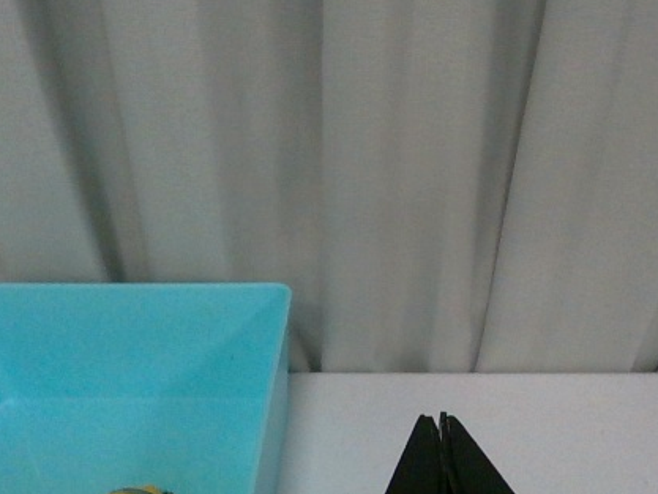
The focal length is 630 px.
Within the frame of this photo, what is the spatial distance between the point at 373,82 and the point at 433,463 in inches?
12.68

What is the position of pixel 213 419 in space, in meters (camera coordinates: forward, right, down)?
(0.467, -0.085, 0.128)

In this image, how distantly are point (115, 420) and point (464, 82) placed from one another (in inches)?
13.49

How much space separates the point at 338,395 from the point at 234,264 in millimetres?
132

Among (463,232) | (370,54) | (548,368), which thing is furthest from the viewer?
(548,368)

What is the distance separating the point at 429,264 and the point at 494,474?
0.378m

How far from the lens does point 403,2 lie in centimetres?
35.5

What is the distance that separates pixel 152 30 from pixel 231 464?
28.1cm

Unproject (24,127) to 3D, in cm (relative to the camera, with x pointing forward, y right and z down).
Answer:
(40.2, -18.6, -7.3)

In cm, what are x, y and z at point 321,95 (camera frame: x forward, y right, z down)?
(40.3, -0.4, -9.4)

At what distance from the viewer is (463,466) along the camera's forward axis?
0.081 meters

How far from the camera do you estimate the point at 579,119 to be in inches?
14.90

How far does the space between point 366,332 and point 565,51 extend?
0.808 feet

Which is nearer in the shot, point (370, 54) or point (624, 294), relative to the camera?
point (370, 54)

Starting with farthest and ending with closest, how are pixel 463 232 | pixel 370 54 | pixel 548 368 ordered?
pixel 548 368 → pixel 463 232 → pixel 370 54

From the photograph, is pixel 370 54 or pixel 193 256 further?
pixel 193 256

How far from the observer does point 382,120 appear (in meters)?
0.392

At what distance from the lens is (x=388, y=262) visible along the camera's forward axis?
453mm

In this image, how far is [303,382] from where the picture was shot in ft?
1.655

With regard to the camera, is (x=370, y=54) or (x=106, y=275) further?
(x=106, y=275)

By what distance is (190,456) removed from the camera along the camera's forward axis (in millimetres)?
437

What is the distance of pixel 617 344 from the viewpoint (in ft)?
1.586

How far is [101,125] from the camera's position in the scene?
0.422m
